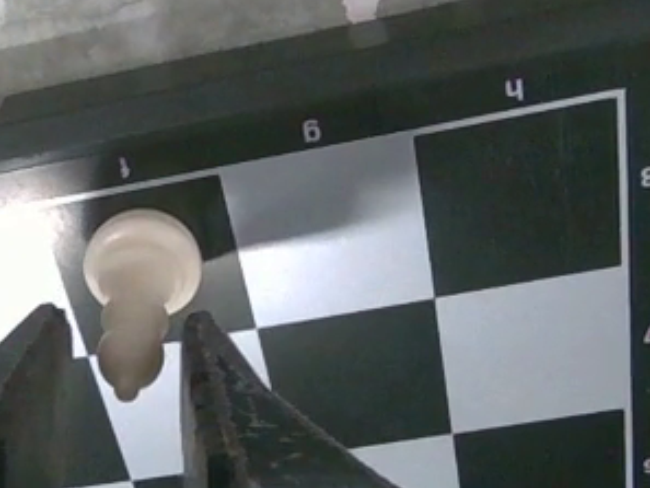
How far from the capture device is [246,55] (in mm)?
156

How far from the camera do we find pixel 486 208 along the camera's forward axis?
0.162 meters

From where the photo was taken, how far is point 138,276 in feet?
0.501

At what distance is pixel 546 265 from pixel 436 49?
0.144 feet

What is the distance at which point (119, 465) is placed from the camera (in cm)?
18.5

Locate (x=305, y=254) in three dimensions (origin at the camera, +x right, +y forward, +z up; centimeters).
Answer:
(-0.4, 16.4, -0.2)

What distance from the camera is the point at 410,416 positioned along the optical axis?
18.4 cm

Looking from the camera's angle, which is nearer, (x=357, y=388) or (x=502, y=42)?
(x=502, y=42)

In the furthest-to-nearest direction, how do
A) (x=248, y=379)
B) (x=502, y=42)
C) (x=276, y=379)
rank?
(x=276, y=379), (x=502, y=42), (x=248, y=379)

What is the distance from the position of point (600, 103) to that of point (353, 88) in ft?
0.126

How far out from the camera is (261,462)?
3.34 inches

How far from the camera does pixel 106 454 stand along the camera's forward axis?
183 millimetres

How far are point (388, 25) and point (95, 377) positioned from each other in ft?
0.270

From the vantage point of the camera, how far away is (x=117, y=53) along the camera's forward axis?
0.160m

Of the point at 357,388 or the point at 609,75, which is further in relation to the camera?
the point at 357,388

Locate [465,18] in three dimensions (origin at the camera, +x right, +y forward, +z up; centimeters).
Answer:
(2.1, 15.3, 3.5)

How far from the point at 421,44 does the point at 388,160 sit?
0.019 meters

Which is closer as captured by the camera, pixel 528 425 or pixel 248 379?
pixel 248 379

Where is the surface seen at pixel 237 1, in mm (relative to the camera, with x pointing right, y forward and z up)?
(-15, 157, 41)

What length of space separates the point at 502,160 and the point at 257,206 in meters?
0.040

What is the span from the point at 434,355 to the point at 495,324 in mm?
12

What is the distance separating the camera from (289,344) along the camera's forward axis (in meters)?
0.173

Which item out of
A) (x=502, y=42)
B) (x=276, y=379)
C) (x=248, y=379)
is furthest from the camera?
(x=276, y=379)
